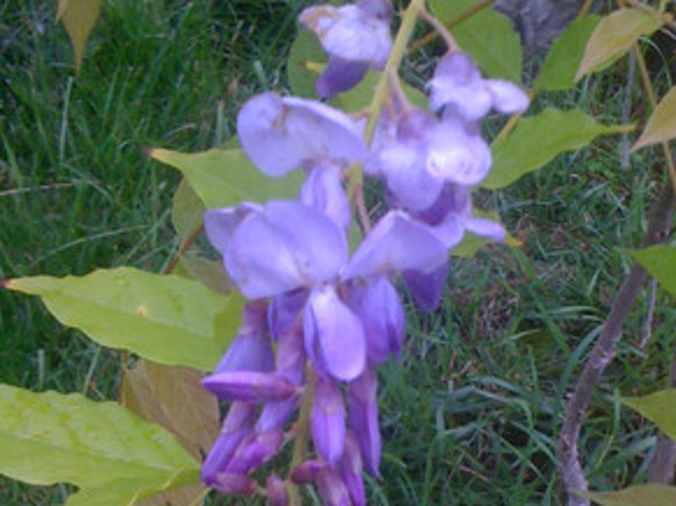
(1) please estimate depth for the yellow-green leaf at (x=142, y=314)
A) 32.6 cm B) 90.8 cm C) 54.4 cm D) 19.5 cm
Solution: C)
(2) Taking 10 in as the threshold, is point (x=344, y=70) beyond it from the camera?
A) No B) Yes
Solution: B)
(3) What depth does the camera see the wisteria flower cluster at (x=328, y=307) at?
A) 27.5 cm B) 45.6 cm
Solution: B)
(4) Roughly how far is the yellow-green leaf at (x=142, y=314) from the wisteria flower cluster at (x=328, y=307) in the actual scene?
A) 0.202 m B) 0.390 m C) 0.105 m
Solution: C)
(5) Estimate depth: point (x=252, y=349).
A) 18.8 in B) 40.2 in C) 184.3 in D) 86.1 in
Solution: A)
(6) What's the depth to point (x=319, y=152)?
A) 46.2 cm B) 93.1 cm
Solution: A)
